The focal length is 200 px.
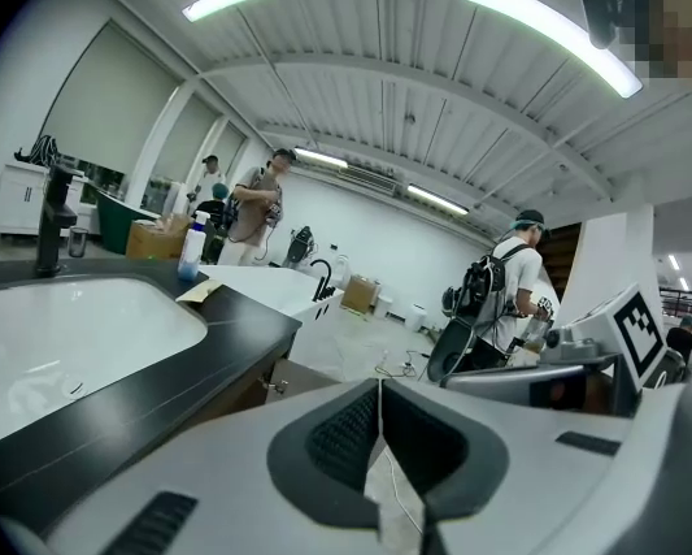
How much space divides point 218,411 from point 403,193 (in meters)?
4.91

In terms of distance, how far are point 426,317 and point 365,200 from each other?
10.568 feet

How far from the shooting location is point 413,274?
174.38 inches

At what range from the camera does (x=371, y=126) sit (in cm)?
259.8

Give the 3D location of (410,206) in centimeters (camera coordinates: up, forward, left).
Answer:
(166.5, 422.3, -146.1)

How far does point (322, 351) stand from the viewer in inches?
75.64

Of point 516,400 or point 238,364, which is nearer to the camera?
point 516,400

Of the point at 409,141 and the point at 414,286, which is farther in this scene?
the point at 414,286

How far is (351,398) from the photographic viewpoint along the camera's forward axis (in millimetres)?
85

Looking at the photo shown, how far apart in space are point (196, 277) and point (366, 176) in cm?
419.9

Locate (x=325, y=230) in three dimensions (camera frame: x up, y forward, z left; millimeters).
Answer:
(1155, 4822, 524)

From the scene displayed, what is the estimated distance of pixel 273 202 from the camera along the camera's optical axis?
162.3 cm

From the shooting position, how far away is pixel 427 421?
0.208 ft

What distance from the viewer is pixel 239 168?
12.268 feet

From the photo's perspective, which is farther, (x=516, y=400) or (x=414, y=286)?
(x=414, y=286)

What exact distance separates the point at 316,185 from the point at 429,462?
5459mm

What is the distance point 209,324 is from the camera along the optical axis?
1.065ft

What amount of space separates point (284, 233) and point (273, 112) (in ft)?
9.08

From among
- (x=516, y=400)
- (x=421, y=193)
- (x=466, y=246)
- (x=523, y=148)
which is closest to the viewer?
(x=516, y=400)

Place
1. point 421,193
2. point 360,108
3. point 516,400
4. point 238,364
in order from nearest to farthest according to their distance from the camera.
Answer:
point 516,400 → point 238,364 → point 360,108 → point 421,193

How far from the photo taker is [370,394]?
0.09m

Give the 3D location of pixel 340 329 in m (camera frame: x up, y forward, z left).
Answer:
(-0.727, 2.700, 0.081)

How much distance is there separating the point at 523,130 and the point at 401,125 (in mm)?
1633
